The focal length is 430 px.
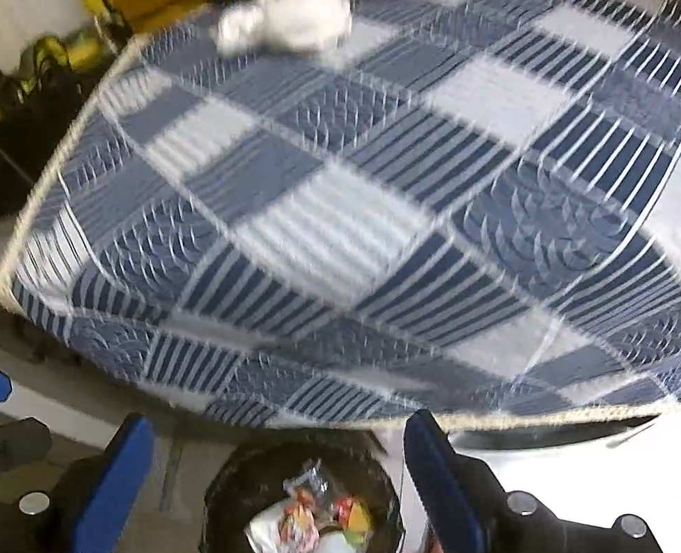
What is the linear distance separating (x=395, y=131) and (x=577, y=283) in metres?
0.132

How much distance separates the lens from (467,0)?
1.058 ft

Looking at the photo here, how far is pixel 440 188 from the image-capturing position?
0.210 m

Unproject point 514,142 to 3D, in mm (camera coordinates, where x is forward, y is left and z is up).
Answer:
(218, -99, 76)

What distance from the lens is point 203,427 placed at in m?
1.050

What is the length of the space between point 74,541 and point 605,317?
0.851 feet

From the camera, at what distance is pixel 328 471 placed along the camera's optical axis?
1.663 feet

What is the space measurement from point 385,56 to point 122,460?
30.6 cm

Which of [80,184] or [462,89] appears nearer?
[462,89]

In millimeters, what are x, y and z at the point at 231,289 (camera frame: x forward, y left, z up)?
(231, 60, -7)

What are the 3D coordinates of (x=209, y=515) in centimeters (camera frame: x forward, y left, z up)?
(45.0, 15.5, -29.6)

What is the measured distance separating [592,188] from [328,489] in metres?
0.474

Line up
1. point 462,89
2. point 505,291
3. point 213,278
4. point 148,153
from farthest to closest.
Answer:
1. point 148,153
2. point 462,89
3. point 213,278
4. point 505,291

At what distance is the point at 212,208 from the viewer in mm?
239

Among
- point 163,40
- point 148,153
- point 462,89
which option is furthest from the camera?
point 163,40

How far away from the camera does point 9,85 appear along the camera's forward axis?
0.559 meters

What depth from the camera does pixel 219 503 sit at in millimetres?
465

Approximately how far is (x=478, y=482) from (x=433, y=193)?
0.496 ft

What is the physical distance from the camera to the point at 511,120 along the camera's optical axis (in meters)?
0.227

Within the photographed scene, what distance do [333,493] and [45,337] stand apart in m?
0.430

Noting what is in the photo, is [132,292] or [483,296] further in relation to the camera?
[132,292]

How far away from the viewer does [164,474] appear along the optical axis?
3.286ft

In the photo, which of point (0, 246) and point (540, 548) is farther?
point (0, 246)
